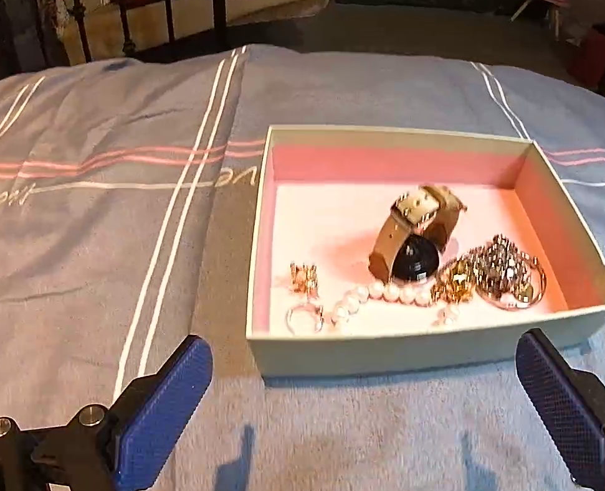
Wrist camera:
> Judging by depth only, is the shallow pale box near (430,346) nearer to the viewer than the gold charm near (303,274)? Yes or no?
yes
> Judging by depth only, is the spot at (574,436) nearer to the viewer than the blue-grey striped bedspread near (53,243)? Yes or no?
yes
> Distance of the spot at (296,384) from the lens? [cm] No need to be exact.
19 cm
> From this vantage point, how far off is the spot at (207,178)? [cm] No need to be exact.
30 cm
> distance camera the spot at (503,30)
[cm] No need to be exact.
199 cm
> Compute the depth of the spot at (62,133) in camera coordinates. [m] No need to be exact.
0.35 m
